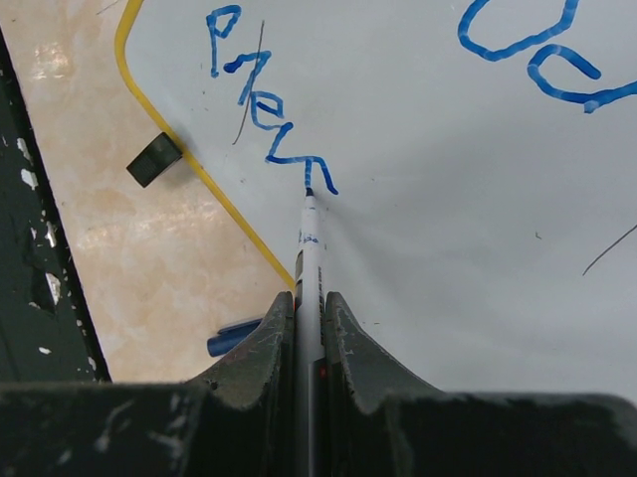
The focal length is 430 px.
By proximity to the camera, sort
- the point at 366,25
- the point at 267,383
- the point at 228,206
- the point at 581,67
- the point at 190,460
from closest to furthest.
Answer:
the point at 190,460, the point at 267,383, the point at 581,67, the point at 366,25, the point at 228,206

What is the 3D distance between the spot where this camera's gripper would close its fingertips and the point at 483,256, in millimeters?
66

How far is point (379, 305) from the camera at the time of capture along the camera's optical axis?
200mm

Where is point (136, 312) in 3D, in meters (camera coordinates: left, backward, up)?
(0.103, -0.244, -0.042)

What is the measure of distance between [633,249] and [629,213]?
0.013 meters

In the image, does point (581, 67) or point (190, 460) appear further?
point (581, 67)

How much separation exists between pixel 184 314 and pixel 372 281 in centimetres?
11.6

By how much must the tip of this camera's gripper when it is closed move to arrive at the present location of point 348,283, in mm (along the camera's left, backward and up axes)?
(-16, -54, 0)

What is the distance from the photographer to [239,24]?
6.34 inches

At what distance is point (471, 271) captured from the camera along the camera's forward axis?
166mm

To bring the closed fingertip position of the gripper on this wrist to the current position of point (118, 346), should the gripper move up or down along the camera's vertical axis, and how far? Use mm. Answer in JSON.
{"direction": "down", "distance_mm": 40}

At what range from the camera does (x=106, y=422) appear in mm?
31

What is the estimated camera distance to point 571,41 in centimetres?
11.1

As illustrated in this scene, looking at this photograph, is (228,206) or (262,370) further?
(228,206)

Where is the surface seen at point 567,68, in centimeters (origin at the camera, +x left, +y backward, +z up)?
(-6.8, -11.5, 4.6)

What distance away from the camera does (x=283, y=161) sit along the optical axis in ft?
0.605

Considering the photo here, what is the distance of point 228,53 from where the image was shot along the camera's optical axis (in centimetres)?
17.0

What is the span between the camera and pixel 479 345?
18.2 cm

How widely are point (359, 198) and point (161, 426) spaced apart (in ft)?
0.488

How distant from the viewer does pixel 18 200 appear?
0.235 metres

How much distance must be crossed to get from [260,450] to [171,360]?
217 mm

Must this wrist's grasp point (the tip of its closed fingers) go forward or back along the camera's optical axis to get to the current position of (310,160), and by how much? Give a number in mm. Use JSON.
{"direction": "forward", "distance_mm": 28}

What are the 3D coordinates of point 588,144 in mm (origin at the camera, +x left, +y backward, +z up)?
(-78, -122, 27)

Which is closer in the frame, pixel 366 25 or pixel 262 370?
pixel 262 370

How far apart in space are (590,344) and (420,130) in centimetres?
10.0

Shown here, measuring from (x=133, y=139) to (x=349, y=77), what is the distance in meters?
0.144

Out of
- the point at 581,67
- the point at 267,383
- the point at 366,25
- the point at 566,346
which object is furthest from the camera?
the point at 566,346
